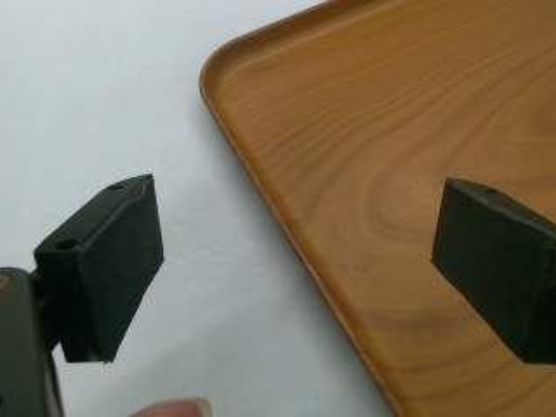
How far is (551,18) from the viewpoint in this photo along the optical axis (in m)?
0.211

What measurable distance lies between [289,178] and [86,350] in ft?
0.381

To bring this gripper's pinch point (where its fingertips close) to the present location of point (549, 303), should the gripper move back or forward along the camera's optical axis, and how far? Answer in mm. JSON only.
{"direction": "back", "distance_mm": 32}

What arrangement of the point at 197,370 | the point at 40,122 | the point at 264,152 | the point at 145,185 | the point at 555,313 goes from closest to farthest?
the point at 555,313 < the point at 145,185 < the point at 197,370 < the point at 264,152 < the point at 40,122

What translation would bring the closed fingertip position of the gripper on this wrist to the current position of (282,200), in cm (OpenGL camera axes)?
(-0.1, -0.1, -6.0)

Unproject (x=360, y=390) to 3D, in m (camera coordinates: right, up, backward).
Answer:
(0.029, -0.064, -0.133)

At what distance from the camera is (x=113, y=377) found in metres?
0.140

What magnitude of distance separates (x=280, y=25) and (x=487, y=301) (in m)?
0.182

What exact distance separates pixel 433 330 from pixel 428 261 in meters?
0.027

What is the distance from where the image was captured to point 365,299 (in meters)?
0.144

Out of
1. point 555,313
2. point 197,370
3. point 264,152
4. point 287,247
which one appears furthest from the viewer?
point 264,152

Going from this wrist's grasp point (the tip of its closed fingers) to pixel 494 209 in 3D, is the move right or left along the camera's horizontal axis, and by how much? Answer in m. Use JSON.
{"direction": "right", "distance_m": 0.047}

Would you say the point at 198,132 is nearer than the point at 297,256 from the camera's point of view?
No

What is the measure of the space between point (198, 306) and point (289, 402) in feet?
0.162

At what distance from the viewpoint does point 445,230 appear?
0.105 meters

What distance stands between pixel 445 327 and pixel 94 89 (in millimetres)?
216

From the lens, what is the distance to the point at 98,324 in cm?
7.3

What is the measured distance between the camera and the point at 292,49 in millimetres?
215

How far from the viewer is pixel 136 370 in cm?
14.1

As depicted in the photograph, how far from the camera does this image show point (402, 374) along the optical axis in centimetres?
13.1

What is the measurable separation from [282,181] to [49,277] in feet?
0.378

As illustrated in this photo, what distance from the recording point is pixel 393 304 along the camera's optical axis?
0.142 m

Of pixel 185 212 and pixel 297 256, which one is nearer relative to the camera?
pixel 297 256

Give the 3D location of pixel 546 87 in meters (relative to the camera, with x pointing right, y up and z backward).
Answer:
(0.133, 0.060, -0.187)

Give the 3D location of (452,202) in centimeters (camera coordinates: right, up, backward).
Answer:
(4.7, 0.2, -10.1)

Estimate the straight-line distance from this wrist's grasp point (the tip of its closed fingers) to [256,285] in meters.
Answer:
0.059

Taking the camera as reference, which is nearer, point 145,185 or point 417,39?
point 145,185
